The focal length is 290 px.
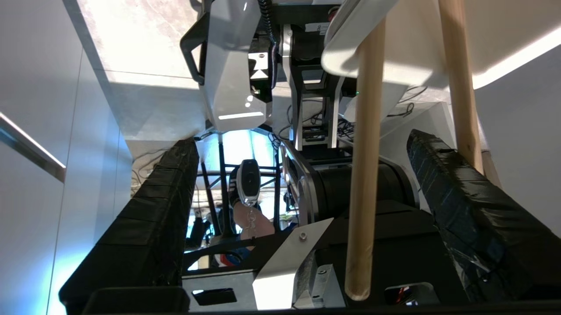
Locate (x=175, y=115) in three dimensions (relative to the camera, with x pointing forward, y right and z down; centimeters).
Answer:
(117.7, -43.2, -19.0)

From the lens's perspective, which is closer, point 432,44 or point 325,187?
point 432,44

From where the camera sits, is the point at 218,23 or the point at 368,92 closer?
the point at 368,92

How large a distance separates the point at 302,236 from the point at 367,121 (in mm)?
300

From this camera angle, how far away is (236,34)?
51.4cm

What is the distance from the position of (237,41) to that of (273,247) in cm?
38.0

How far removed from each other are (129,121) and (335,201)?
41.23 inches

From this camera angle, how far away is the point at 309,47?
589 mm

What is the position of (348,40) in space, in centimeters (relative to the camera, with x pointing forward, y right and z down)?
(8.7, 2.1, -3.7)

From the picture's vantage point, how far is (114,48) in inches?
31.79

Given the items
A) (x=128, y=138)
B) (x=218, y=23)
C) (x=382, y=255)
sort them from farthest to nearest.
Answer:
1. (x=128, y=138)
2. (x=218, y=23)
3. (x=382, y=255)

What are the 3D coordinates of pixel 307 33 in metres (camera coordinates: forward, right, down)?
(0.553, 0.053, -0.249)

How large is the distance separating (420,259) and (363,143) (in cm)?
31.9

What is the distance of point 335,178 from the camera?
45.8cm

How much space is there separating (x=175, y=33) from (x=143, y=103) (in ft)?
1.275

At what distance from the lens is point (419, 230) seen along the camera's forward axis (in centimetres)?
36.7

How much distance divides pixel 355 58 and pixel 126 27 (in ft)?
2.761

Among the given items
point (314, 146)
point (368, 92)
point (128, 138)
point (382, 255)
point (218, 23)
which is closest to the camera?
point (368, 92)

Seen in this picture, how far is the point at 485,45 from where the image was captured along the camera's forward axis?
0.106 meters

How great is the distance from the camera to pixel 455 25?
100 millimetres

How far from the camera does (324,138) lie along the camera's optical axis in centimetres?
75.8

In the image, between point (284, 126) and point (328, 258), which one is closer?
point (328, 258)

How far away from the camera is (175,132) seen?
1315 mm
